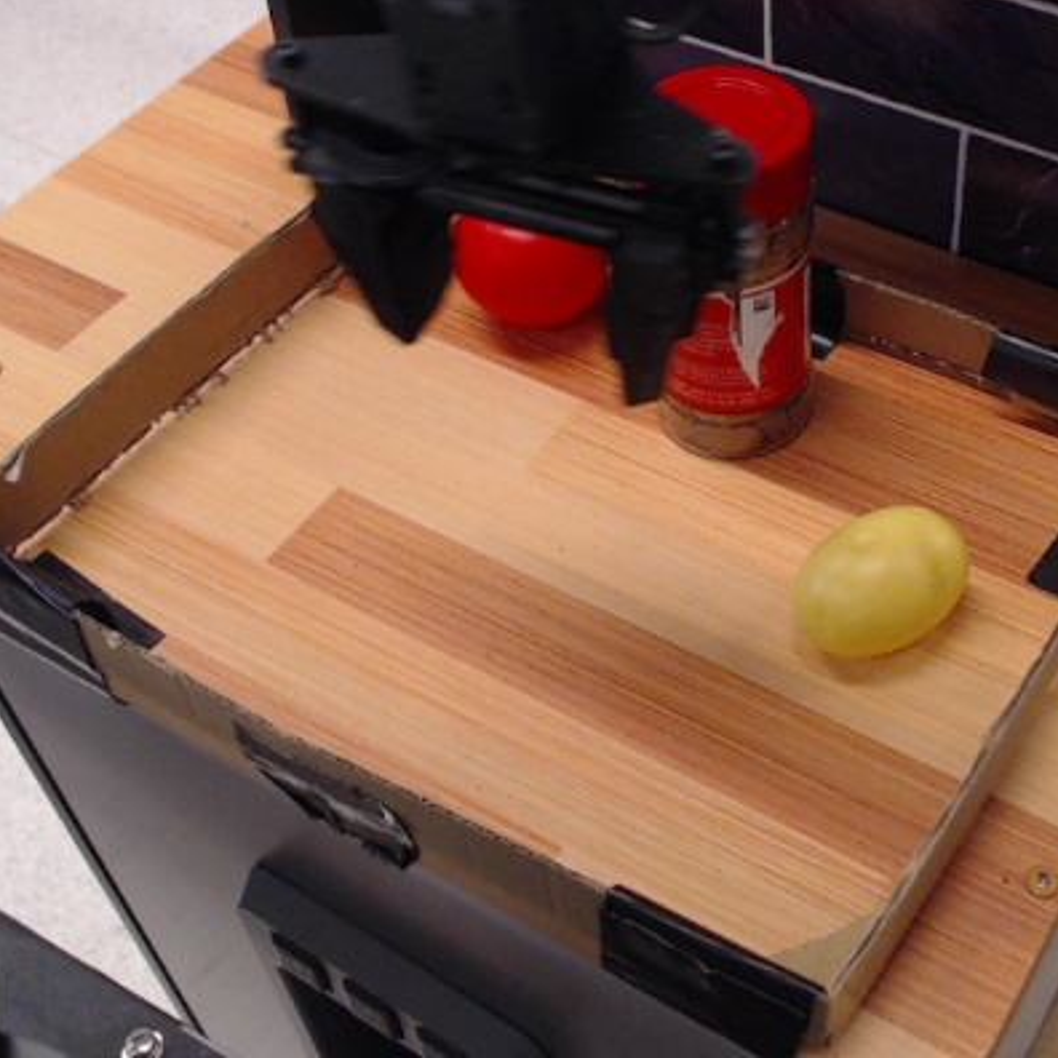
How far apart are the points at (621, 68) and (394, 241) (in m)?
0.065
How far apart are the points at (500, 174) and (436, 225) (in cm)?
4.3
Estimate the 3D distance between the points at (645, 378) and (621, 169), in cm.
5.5
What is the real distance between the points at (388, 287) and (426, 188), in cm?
2.8
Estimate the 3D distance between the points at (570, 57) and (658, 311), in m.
0.052
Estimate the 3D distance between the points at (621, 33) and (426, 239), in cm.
6.9
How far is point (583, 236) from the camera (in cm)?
32.7
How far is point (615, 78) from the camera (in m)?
0.318
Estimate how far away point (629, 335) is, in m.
0.332
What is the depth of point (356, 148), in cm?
32.8
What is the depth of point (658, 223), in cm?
31.3
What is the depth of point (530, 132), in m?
0.301
